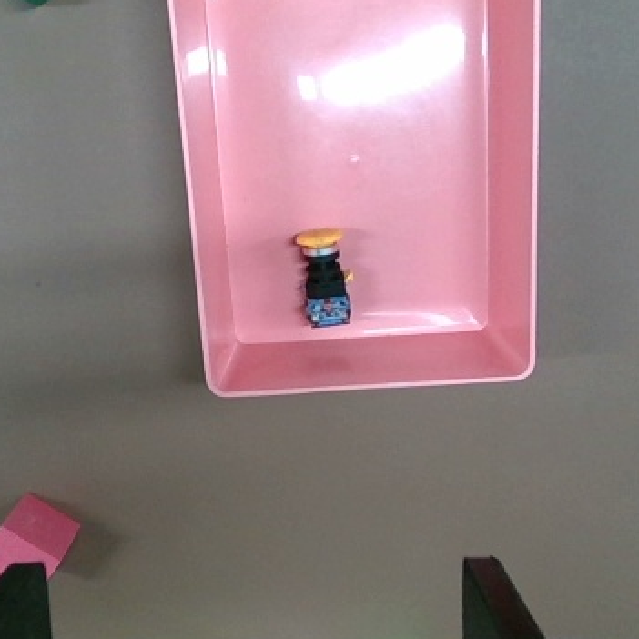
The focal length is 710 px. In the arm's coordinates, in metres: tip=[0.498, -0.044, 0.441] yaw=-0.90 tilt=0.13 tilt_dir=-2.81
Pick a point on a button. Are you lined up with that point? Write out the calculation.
Button: at (326, 279)
Where the gripper would land: (307, 262)
Error right in the image ≈ 0.015 m
Error up in the image ≈ -0.015 m
Image right, in the arm's axes = (cos(yaw), sin(yaw)) = (cos(-0.90), sin(-0.90)) = (0.622, -0.783)
Image up, in the arm's axes = (-sin(yaw), cos(yaw)) = (0.783, 0.622)
Move = error right × image right + error up × image up = 0.015 × (0.622, -0.783) + (-0.015) × (0.783, 0.622) = (-0.002, -0.021) m
New position = tip + move = (0.498, -0.044) + (-0.002, -0.021) = (0.496, -0.065) m
Length of the move = √((-0.002)² + (-0.021)²) = 0.021 m
Lined up (within 0.02 m)? 0.021 ≥ 0.02, so no
